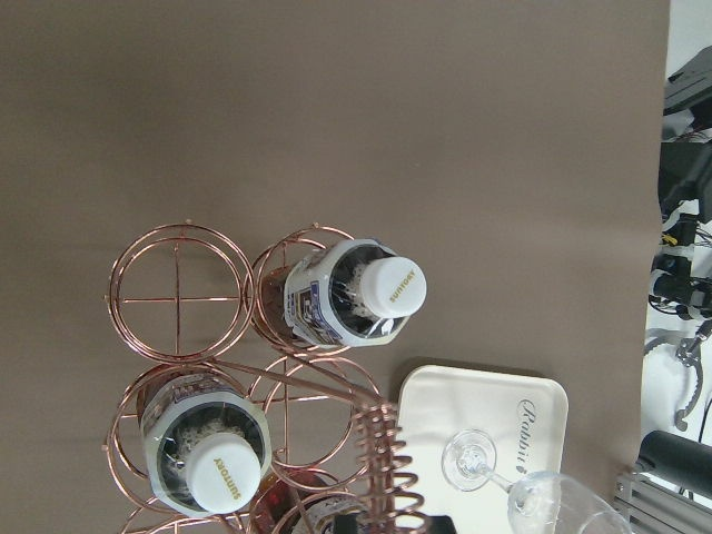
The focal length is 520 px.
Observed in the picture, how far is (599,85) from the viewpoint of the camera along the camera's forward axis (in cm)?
68.6

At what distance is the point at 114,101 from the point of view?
49.2 centimetres

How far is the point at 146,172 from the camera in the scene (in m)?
0.504

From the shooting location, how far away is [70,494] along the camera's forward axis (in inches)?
19.40

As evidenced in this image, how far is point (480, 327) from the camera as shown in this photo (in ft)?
2.098

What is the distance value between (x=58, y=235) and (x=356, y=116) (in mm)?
324

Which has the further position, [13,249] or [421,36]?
[421,36]

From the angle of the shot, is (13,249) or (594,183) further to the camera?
(594,183)

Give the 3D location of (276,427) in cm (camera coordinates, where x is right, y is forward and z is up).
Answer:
(-8.7, 56.1, -17.1)

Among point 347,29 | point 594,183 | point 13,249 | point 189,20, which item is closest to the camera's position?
point 13,249

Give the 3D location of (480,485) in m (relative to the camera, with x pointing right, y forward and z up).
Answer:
(0.155, 0.648, -0.270)

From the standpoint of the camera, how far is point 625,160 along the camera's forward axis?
0.707 metres

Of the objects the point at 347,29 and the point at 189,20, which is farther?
the point at 347,29

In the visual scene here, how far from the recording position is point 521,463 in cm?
66.3

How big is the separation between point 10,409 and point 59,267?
0.138 m

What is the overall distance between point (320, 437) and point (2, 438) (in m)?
0.305

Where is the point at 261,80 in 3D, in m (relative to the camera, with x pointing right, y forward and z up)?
(-0.098, 0.537, 0.197)

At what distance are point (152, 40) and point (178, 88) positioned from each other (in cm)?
4.9

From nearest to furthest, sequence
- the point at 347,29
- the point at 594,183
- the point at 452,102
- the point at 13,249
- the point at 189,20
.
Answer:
1. the point at 13,249
2. the point at 189,20
3. the point at 347,29
4. the point at 452,102
5. the point at 594,183

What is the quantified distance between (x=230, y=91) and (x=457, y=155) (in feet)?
0.883

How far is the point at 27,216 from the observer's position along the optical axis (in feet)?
1.548

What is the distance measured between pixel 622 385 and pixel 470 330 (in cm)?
26.1

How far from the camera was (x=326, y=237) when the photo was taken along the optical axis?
0.567 metres
